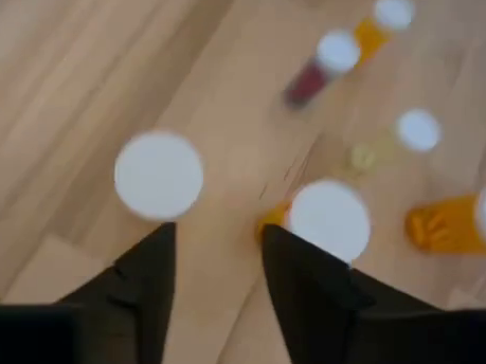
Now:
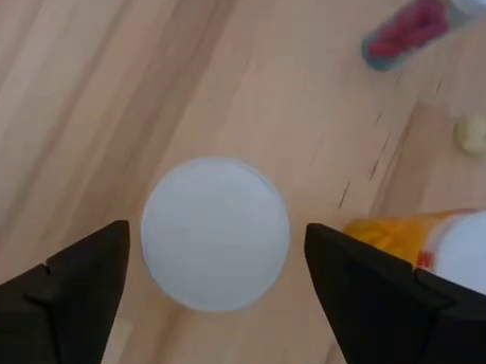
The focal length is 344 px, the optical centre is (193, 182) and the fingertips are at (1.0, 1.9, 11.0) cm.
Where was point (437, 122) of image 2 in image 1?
[333, 146]
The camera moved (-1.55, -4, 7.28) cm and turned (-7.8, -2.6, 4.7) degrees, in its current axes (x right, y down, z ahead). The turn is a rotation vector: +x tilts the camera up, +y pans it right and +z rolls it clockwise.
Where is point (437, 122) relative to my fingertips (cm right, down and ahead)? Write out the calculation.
In image 1: (333, 146)
Lens distortion: small
Without the rotation = (333, 146) rotated by (7.8, 2.6, -4.7) degrees = (350, 84)
Disparity in x = 350 − 437 = -87 px
Pixels from centre = 350 − 193 = 157 px
Depth = (focal length × move right − pixels from centre × move ahead) ÷ disparity = (344 × (-1.55) − 157 × 7.28) ÷ (-87) = (-533.2 − 1142.96) ÷ (-87) = -1676.16 ÷ (-87) = 19.3 cm
Right of the camera ≈ 14.0 cm
Down from the camera ≈ -3.4 cm
From the fingertips = (right, down, depth) − fingertips = (14.0, -3.4, 19.3) − (1.0, 1.9, 11.0) = (13.0, -5.3, 8.3) cm
If I closed now, would that point be between the fingertips? no
